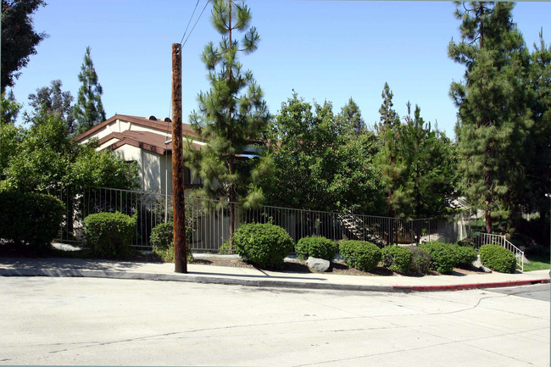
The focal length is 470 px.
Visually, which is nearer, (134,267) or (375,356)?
(375,356)

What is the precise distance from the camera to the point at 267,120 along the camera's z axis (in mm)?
16719

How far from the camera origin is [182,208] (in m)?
12.8

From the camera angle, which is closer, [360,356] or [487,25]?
[360,356]

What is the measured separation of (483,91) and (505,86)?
3.50 feet

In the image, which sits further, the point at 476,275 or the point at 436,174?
the point at 436,174

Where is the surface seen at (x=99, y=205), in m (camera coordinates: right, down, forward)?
(-5.59, 0.70, 14.93)

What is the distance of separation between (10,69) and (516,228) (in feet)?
85.1

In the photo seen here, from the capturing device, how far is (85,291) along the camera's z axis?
9.71 meters

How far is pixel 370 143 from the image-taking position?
85.8 ft

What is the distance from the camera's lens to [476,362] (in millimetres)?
6836

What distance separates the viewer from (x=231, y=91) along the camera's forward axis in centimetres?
1633

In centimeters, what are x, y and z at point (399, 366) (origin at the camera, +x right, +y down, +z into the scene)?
(166, 245, 628)

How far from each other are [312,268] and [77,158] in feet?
27.6

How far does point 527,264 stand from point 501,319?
13968 millimetres

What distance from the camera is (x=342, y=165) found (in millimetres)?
18453

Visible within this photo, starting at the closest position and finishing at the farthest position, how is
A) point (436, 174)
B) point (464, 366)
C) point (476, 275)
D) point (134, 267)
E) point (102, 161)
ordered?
point (464, 366) → point (134, 267) → point (102, 161) → point (476, 275) → point (436, 174)

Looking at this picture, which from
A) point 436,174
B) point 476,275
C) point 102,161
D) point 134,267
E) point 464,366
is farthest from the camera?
point 436,174

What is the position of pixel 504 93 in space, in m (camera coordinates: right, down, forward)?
(10.80, -4.23, 22.14)

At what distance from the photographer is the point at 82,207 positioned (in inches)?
581

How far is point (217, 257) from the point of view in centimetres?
1580

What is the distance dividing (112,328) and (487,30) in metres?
22.5

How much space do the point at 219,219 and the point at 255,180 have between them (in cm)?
223
